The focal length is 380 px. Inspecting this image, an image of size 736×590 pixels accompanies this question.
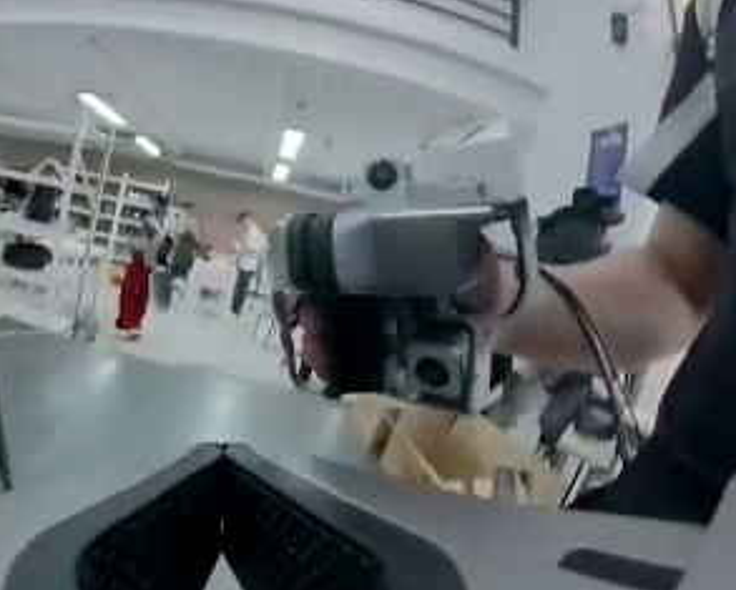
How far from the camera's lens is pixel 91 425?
1544 mm

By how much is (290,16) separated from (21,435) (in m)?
3.04

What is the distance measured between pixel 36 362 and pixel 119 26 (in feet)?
8.12

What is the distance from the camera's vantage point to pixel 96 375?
78.34 inches

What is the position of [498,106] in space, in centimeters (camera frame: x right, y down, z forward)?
(104.4, -135.2, 278.2)

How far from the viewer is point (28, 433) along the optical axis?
123.5 cm

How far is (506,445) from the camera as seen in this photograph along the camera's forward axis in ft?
6.37

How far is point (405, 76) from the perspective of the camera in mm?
2550

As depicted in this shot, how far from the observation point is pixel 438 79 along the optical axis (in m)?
2.62

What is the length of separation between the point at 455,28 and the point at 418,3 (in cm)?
44.2

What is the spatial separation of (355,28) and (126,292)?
124.41 inches

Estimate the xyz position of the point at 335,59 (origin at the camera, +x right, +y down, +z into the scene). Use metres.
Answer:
(-0.127, -1.616, 2.385)

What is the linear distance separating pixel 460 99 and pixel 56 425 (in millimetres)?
3317

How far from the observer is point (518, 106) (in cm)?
282.9

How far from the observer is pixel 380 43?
245.7cm

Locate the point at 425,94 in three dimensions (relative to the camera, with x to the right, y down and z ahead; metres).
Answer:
(0.506, -1.467, 2.747)

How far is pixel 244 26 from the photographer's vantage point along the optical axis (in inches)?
84.97
